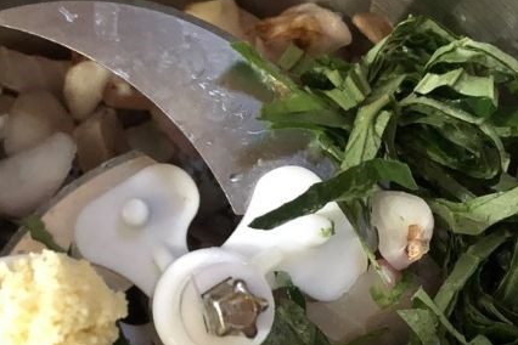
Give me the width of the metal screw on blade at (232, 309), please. 0.011 m.
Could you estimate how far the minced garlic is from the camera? 0.239 m.
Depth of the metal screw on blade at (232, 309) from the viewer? 0.262 m.
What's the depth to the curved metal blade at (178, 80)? 0.282 m.
